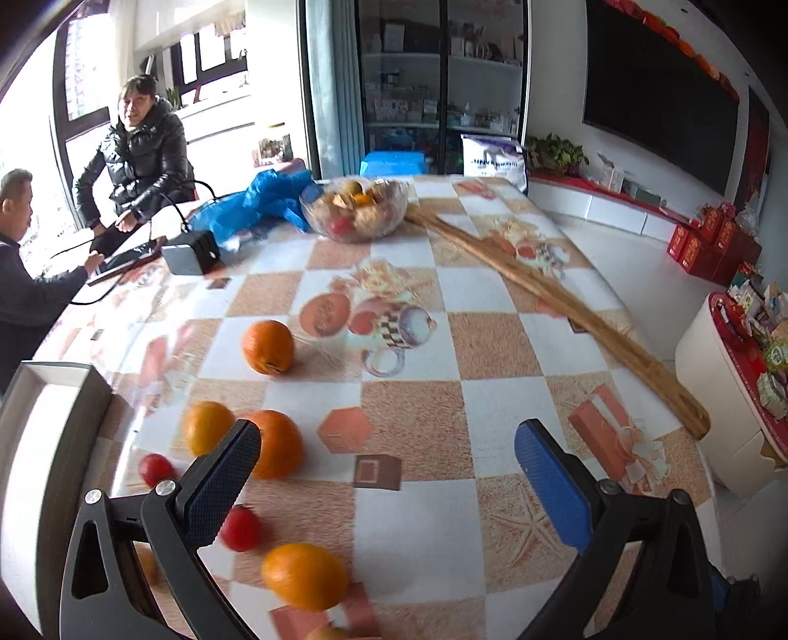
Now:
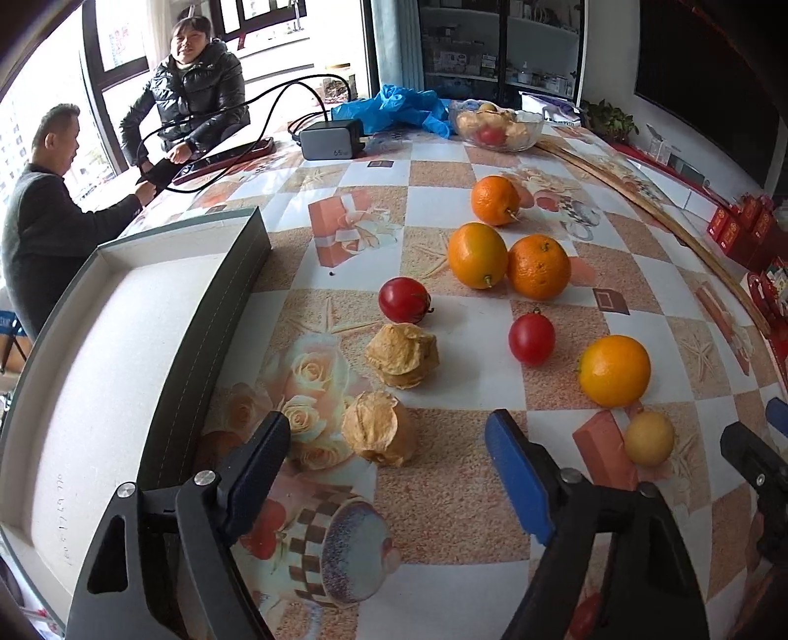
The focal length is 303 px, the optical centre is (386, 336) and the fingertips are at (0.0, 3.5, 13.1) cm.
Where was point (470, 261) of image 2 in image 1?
[194, 438]
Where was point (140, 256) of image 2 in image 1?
[46, 376]
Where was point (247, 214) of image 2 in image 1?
[87, 368]
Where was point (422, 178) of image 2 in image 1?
[241, 304]
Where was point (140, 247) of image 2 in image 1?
[43, 371]
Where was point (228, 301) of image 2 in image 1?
[75, 450]
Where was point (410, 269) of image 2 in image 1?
[182, 433]
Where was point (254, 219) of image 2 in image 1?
[90, 375]
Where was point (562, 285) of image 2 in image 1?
[295, 463]
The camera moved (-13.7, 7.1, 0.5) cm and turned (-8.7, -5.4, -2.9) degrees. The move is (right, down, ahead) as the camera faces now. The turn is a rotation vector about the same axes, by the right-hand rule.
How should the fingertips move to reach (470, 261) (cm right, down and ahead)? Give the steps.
Same point in image 1: (194, 438)
Lens distortion: too large to triangulate
Depth by eye ≈ 14.4 cm
Right of the camera ≈ 4.2 cm
Down from the camera ≈ -3.7 cm
From the fingertips = (right, down, depth) - fingertips = (4.2, -3.7, 14.4) - (0.0, 3.5, 13.1) = (4.2, -7.2, 1.3) cm
If I closed now, would that point be between the fingertips? no
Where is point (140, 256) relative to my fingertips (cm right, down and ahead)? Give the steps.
Same point in image 1: (46, 376)
Lens distortion: too large to triangulate
Depth by eye ≈ 20.3 cm
Right of the camera ≈ -22.7 cm
Down from the camera ≈ -7.3 cm
From the fingertips = (right, down, depth) - fingertips = (-22.7, -7.3, 20.3) - (0.0, 3.5, 13.1) = (-22.7, -10.8, 7.2) cm
If I closed now, would that point be between the fingertips? no
